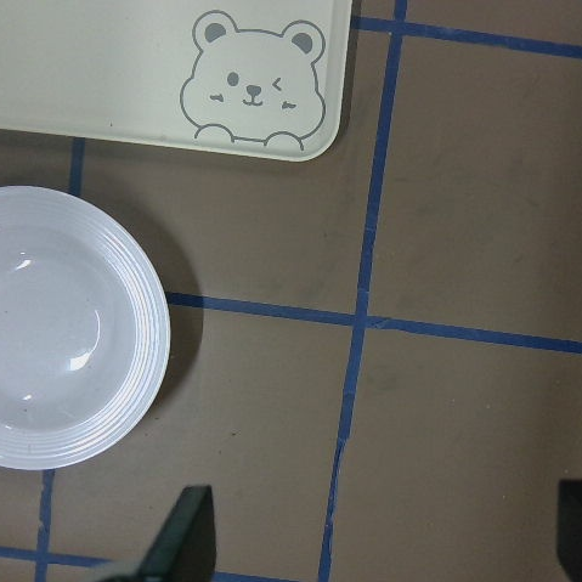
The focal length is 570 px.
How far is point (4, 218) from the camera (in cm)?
43.4
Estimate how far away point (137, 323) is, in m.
0.444
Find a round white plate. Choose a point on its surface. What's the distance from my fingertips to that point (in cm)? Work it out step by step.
Where the fingertips would meet: at (381, 495), depth: about 16.0 cm
Round white plate: at (61, 325), depth: about 46.5 cm
Forward = object depth - fingertip depth = 46.5 - 16.0 = 30.5 cm
Right of the fingertips: about -24.1 cm
Down from the fingertips: about -3.0 cm
Total distance = sqrt(forward^2 + right^2 + down^2) = sqrt(30.5^2 + (-24.1)^2 + (-3.0)^2) = 39.0 cm
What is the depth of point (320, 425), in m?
0.480
